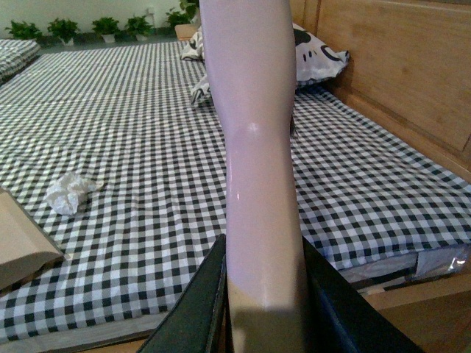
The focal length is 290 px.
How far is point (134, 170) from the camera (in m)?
0.553
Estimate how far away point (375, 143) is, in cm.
61.6
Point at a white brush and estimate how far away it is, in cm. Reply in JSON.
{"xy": [255, 132], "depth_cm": 9.7}
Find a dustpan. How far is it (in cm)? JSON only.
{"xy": [18, 247], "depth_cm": 35.0}
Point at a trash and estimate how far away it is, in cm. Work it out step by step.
Location: (68, 193)
Edges: (53, 209), (84, 178)
Apparent size = √((84 - 53)² + (209 - 178)²) = 44 px
Physical size ≈ 6.8 cm
Depth = focal length × physical size / apparent size = 290 × 6.8 / 44 = 44.8 cm
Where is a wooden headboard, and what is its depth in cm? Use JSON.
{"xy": [397, 67], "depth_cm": 62.1}
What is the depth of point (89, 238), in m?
0.413
